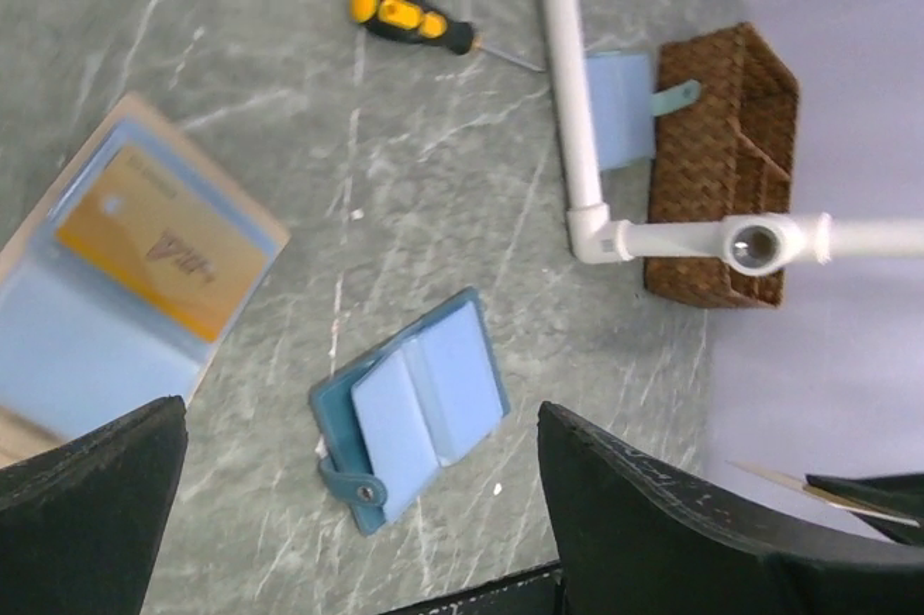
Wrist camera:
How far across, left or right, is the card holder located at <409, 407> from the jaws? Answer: Looks like 0.8 inches right.
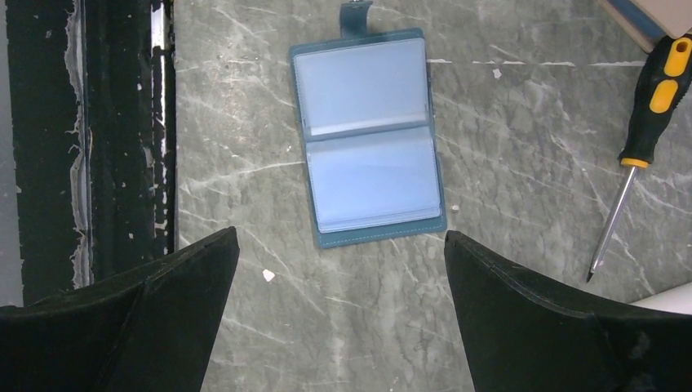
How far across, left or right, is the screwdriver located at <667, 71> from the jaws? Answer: Looks like 9.2 inches right.
